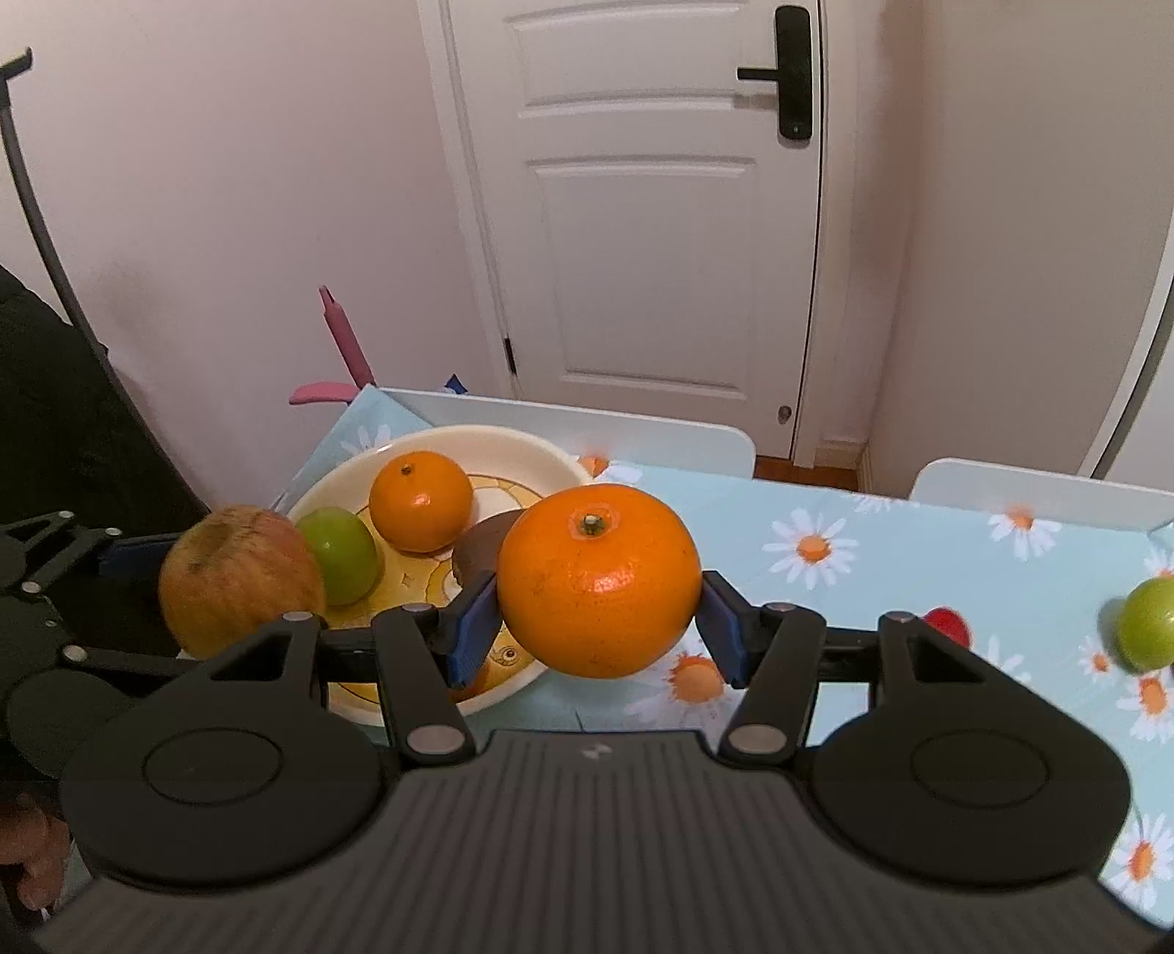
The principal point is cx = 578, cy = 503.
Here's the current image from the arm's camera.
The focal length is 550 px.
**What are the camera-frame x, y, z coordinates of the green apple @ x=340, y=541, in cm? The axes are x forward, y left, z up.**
(27.0, 13.6, -4.9)

